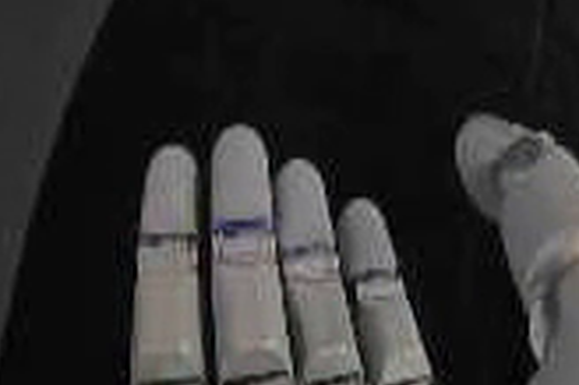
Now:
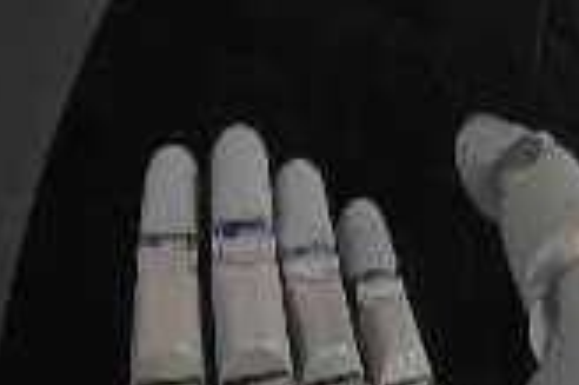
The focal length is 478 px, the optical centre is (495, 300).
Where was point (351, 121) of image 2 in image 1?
[350, 124]
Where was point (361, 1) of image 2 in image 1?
[360, 4]
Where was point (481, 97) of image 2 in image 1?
[481, 97]
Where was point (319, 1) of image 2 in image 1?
[318, 4]
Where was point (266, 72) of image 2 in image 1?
[266, 75]
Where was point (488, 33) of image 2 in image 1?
[487, 35]
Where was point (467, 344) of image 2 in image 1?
[467, 345]
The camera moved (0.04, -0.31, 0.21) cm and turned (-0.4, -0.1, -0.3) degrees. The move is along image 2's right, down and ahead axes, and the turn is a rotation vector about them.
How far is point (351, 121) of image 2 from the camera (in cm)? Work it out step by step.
Match in image 1: (350, 124)
Lens distortion: too large to triangulate
Estimated depth ~ 54.5 cm
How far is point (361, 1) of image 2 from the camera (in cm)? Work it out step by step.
Match in image 1: (360, 4)
Lens distortion: too large to triangulate
Estimated depth ~ 56.6 cm
